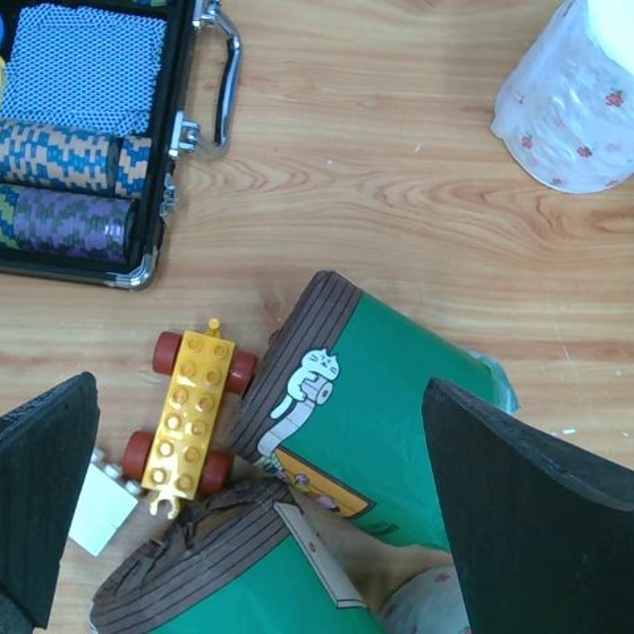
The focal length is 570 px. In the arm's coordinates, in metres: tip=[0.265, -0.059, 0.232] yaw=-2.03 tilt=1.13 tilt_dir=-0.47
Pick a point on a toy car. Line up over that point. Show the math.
Toy car: pixel (171, 458)
Where the gripper would land: (253, 421)
Error right in the image ≈ -0.047 m
Error up in the image ≈ -0.018 m
Image right, in the arm's axes = (cos(yaw), sin(yaw)) = (cos(-2.03), sin(-2.03)) = (-0.443, -0.896)
Image up, in the arm's axes = (-sin(yaw), cos(yaw)) = (0.896, -0.443)
Move = error right × image right + error up × image up = -0.047 × (-0.443, -0.896) + (-0.018) × (0.896, -0.443) = (0.005, 0.050) m
New position = tip + move = (0.265, -0.059) + (0.005, 0.050) = (0.270, -0.009) m
Distance to move = √(0.005² + 0.050²) = 0.050 m
Lined up before the move (within 0.02 m)? 0.050 ≥ 0.02, so no
